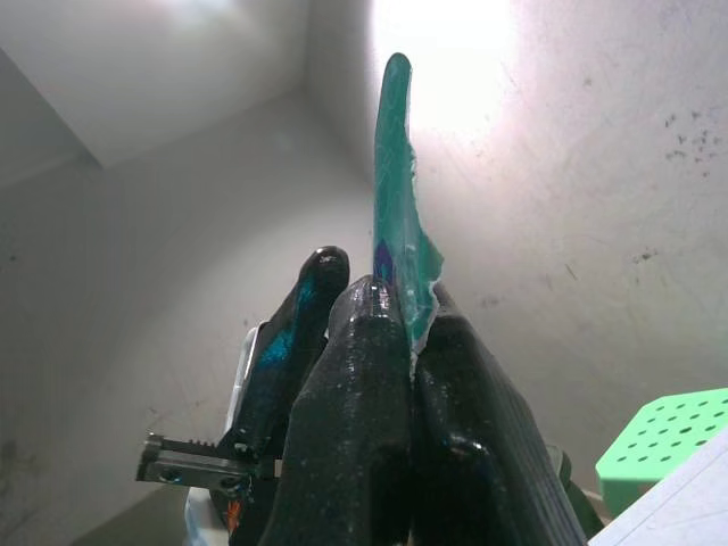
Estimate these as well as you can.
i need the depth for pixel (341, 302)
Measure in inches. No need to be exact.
3 in
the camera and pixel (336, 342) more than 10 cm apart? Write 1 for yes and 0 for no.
0
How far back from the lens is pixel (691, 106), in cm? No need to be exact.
73 cm
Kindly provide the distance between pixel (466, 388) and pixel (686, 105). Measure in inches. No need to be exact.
35 in
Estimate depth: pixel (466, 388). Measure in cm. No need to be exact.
6 cm
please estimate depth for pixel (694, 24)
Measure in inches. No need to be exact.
27 in
